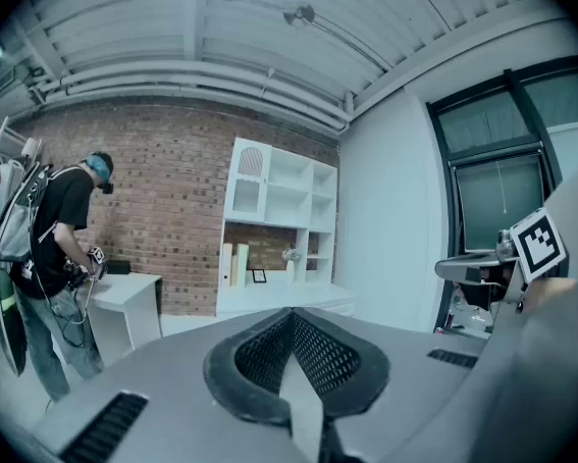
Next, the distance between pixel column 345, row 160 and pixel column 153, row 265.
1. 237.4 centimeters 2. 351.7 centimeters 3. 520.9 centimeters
1

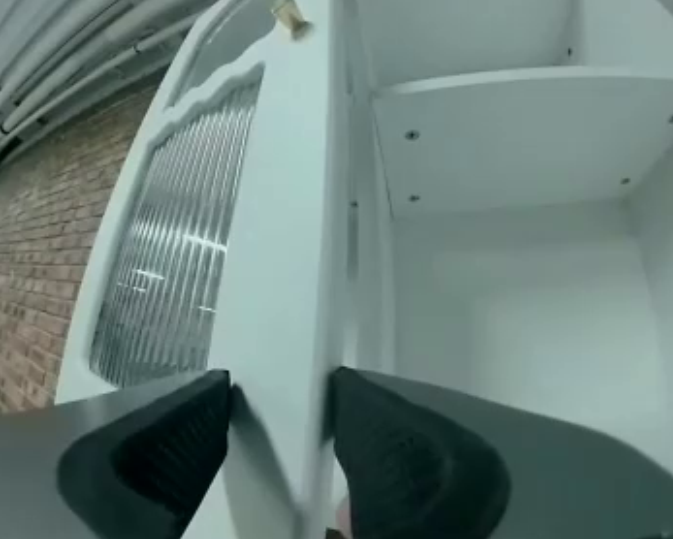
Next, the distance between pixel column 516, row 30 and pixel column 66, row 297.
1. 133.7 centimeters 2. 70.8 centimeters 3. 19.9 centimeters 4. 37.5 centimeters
1

